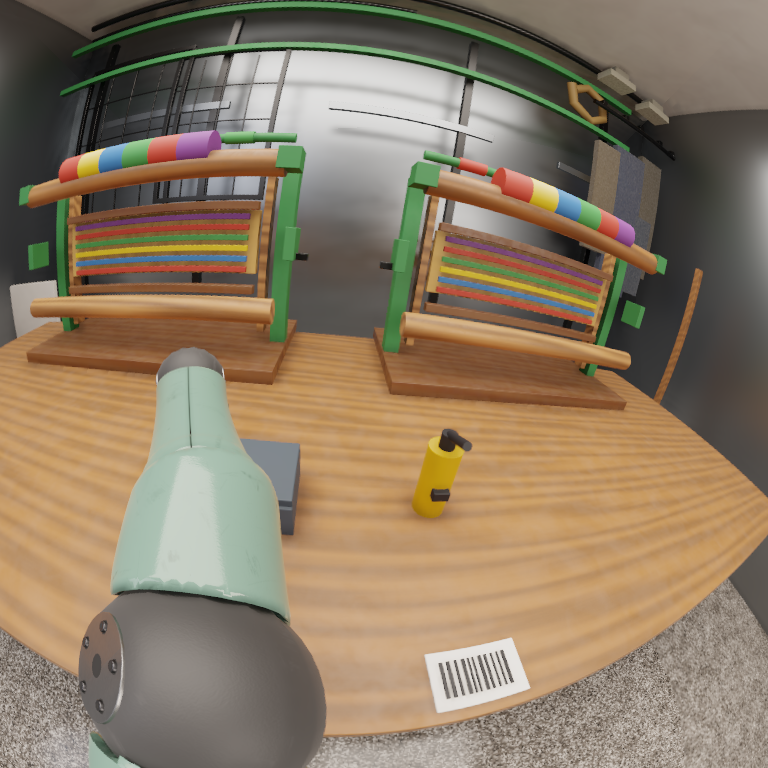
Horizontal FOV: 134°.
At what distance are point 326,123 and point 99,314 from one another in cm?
176.3

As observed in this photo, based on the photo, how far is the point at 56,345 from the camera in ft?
2.44

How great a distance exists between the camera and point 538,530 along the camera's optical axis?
498 mm

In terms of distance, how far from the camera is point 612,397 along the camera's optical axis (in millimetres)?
1057

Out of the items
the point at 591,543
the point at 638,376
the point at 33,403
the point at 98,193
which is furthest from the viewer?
the point at 638,376

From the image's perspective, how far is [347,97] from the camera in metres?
1.52

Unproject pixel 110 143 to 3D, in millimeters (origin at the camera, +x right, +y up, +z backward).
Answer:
(-2010, 1767, -1318)

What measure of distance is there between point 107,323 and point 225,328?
56.6 cm

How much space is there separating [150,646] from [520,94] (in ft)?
8.02

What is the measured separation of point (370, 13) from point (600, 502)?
255.7cm

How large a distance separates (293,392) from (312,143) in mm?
1765

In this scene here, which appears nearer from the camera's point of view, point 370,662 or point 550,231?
point 370,662

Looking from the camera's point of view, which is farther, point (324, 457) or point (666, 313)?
point (666, 313)

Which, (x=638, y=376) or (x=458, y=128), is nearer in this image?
(x=458, y=128)

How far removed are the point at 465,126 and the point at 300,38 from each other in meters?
1.32

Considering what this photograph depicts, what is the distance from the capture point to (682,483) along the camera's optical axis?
25.28 inches

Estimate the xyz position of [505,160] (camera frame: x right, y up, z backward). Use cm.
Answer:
(84.9, 156.2, -180.6)

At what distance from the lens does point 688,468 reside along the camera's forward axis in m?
0.72

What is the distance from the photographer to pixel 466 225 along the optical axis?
2.01 meters

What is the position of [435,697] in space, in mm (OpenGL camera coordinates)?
(56, -343, -238)

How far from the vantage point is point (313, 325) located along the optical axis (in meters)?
2.20

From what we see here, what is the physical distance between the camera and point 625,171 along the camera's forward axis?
1501 millimetres

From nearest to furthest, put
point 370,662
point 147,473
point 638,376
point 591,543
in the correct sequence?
point 147,473
point 370,662
point 591,543
point 638,376
